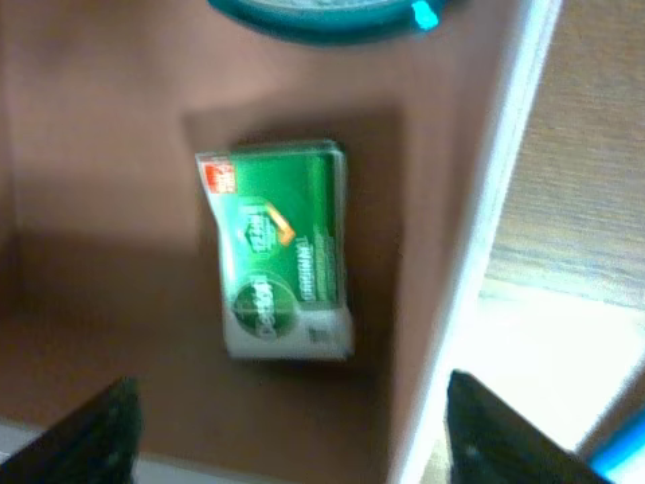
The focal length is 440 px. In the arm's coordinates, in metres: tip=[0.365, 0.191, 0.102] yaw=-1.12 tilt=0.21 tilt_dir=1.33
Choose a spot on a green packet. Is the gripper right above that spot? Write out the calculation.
Green packet: pixel (273, 183)
Going straight down, the gripper lands at: (311, 267)
Error right in the picture ≈ -0.015 m
Error up in the picture ≈ 0.033 m
Picture right, in the arm's axes = (cos(yaw), sin(yaw)) = (cos(-1.12), sin(-1.12)) = (0.436, -0.900)
Picture up, in the arm's axes = (-sin(yaw), cos(yaw)) = (0.900, 0.436)
Move = error right × picture right + error up × picture up = -0.015 × (0.436, -0.900) + 0.033 × (0.900, 0.436) = (0.023, 0.028) m
Target = tip + move = (0.365, 0.191) + (0.023, 0.028) = (0.388, 0.219) m
Length of the move = √(0.023² + 0.028²) = 0.036 m
Lined up (within 0.02 m)? 0.036 ≥ 0.02, so no
